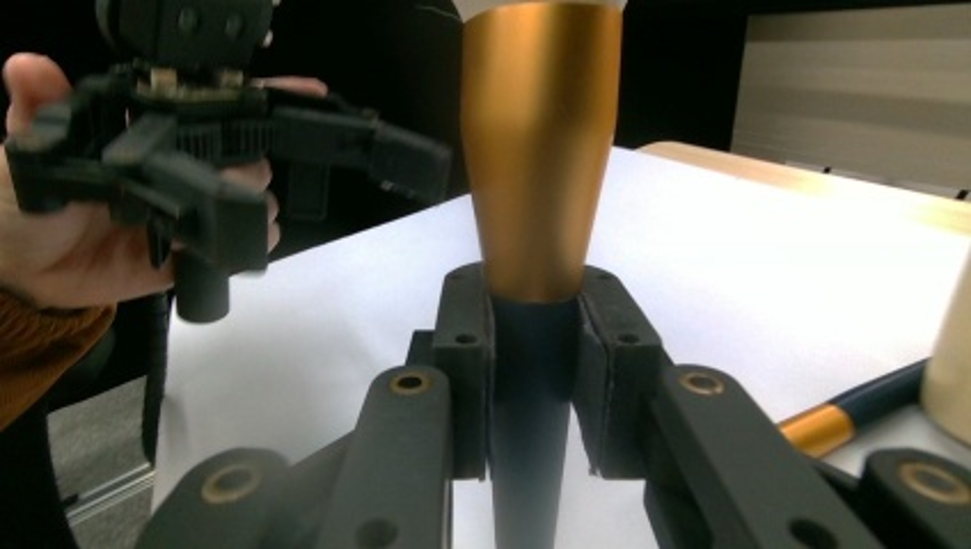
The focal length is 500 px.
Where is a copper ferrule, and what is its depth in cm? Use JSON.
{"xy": [541, 53], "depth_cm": 7.0}
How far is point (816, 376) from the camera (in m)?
0.247
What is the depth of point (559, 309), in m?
0.086
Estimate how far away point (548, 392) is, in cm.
8.9
